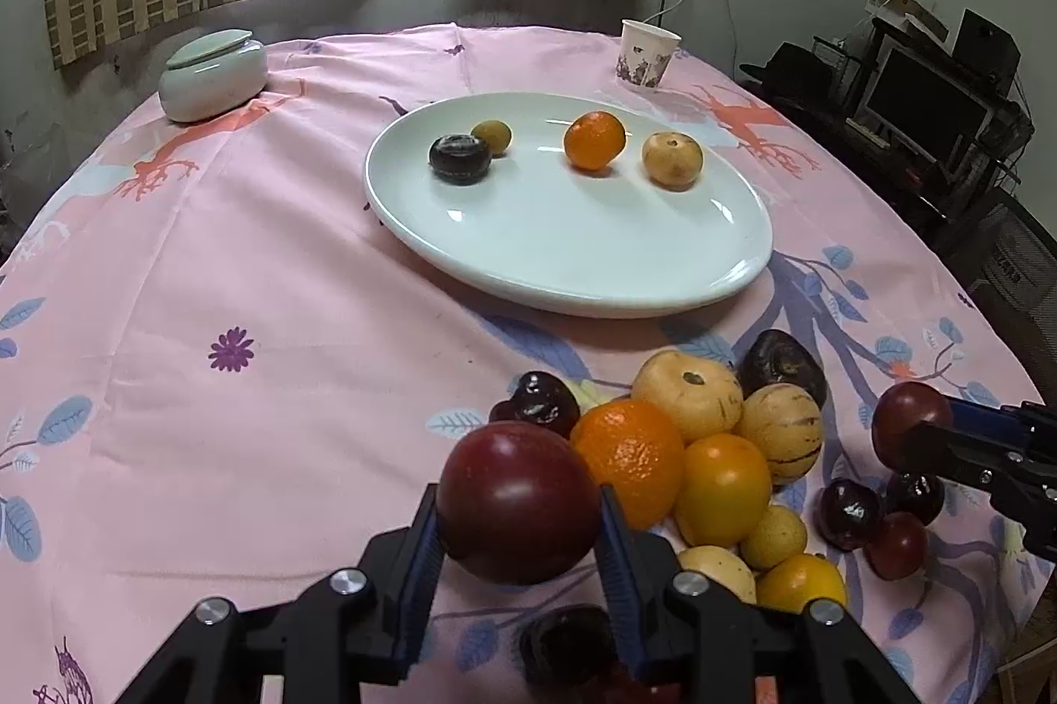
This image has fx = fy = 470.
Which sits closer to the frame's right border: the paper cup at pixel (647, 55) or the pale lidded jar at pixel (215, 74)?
The paper cup
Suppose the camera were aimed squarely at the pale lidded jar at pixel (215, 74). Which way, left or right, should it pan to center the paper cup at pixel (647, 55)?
Right
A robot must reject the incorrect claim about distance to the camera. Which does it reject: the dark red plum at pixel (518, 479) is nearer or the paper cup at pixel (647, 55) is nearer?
The paper cup is nearer
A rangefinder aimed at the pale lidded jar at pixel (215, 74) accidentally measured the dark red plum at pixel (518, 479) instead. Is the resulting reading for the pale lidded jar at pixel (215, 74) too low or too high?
Too low
